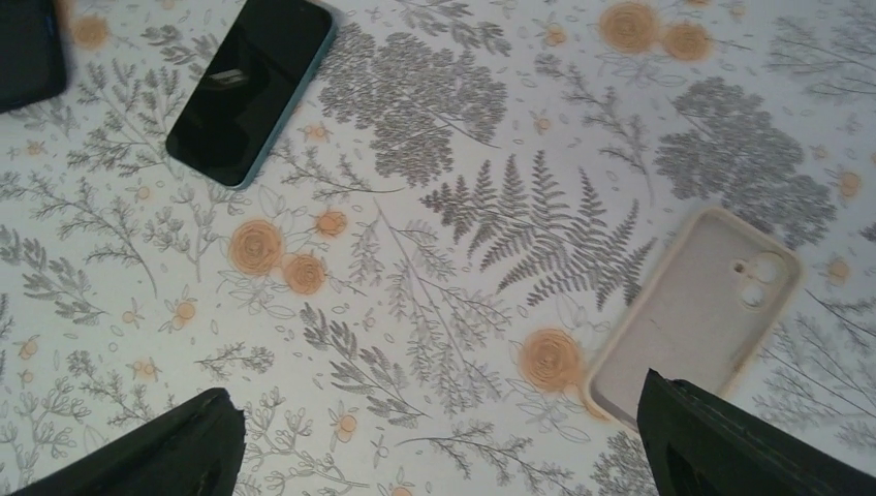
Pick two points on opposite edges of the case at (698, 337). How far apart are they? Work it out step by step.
Real span ≈ 7.9 cm
Opposite edges: (638, 297), (743, 367)
Span in pixels = √((743 − 638)² + (367 − 297)²) = 126 px
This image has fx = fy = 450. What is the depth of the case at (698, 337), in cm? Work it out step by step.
Depth = focal length × real span / span in pixels = 450 × 7.9 / 126 = 28.2 cm
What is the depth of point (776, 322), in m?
0.280
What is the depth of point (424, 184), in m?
0.307
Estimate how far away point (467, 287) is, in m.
0.297
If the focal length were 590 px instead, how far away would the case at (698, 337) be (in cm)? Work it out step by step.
Depth = focal length × real span / span in pixels = 590 × 7.9 / 126 = 37.0 cm
